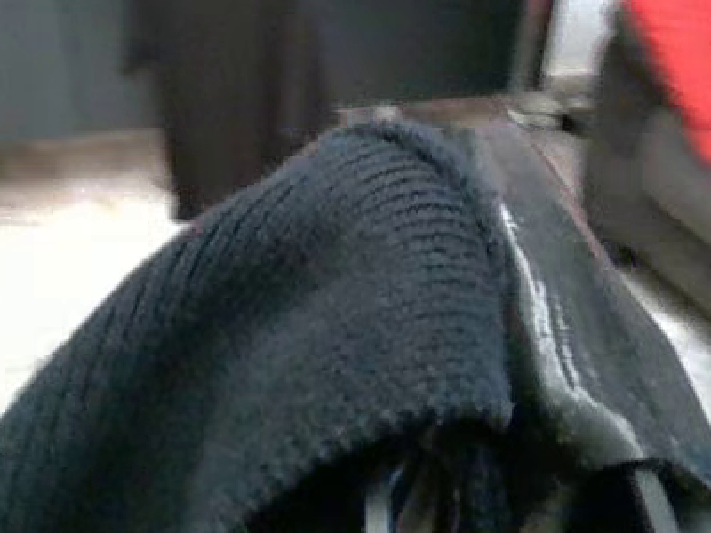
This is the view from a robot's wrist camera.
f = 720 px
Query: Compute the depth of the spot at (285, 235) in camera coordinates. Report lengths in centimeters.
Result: 6.3 cm
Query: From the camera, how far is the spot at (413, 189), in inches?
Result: 2.4 in
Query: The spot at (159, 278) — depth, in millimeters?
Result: 64 mm
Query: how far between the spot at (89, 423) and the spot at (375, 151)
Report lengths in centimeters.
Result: 3.6 cm
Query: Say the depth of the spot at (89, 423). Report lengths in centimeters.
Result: 6.5 cm
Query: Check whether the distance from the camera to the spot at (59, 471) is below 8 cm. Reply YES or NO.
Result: YES
